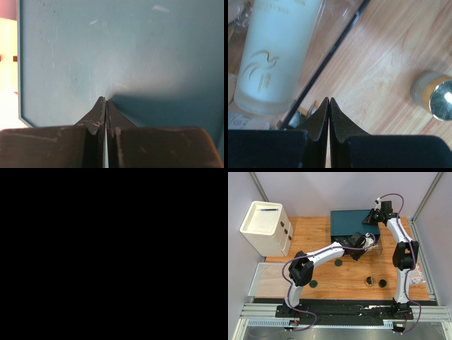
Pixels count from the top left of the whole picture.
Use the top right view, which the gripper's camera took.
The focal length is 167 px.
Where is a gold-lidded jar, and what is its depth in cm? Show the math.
Location: (446, 98)
Endpoints: (434, 116), (448, 76)
Size in the image = sqrt((448 - 434)^2 + (116 - 76)^2) = 42 px
True size: about 5.3 cm
Depth = focal length * true size / size in the image = 167 * 5.3 / 42 = 21.1 cm
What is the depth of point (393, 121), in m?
0.258
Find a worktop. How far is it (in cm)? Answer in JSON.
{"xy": [394, 36], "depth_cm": 22.7}
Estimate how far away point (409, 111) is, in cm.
25.4
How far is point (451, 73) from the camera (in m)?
0.241
